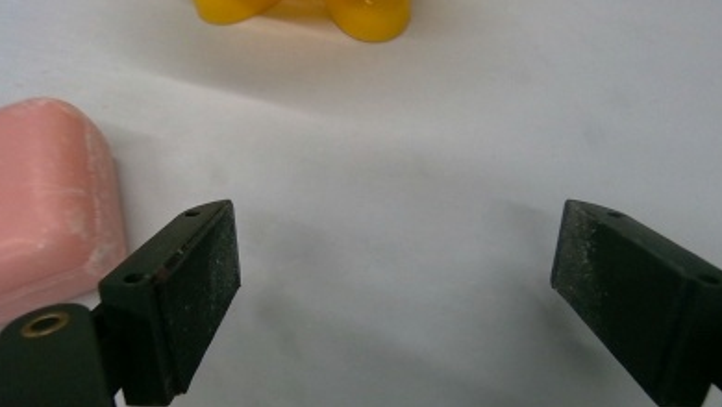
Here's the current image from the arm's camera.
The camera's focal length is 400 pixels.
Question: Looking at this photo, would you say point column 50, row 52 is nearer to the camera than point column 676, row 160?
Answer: No

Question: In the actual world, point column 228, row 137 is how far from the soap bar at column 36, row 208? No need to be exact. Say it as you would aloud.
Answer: Fifty-six millimetres

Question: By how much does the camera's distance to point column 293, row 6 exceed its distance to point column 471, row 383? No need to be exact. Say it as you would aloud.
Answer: Sixty-six millimetres

